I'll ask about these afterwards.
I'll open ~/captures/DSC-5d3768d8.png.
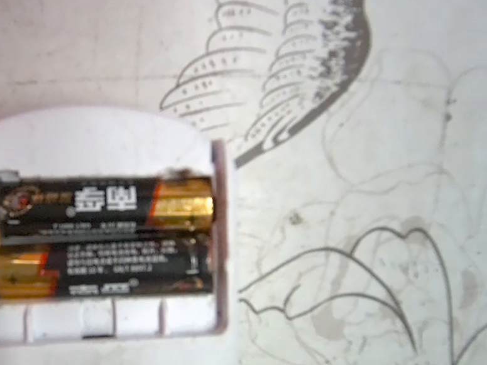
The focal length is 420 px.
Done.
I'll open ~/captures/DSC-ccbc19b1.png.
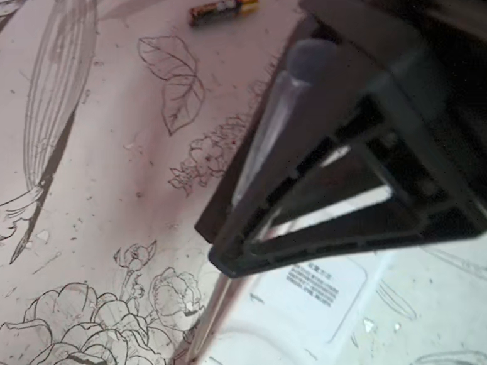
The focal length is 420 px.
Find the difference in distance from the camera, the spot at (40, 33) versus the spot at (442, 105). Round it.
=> 0.13 m
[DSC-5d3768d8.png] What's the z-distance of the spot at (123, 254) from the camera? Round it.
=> 0.08 m
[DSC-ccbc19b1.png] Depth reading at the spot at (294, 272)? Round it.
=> 0.23 m
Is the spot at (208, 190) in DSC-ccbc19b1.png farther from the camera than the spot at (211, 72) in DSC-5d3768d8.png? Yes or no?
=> Yes
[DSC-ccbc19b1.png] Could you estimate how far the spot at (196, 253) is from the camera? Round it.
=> 0.24 m
